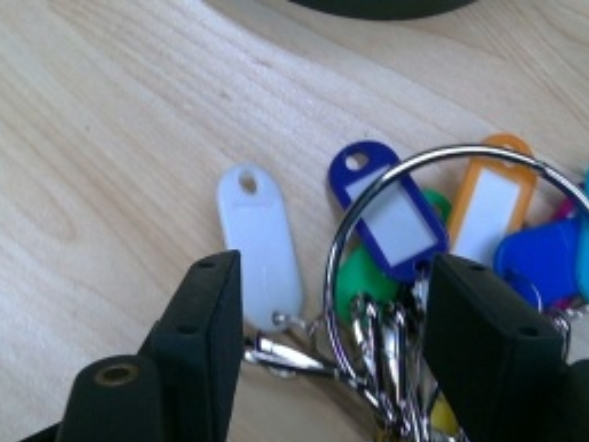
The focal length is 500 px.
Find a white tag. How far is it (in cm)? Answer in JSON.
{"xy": [250, 195], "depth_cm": 14.0}
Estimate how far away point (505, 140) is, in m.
0.15
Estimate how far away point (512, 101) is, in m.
0.16
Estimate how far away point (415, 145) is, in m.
0.16
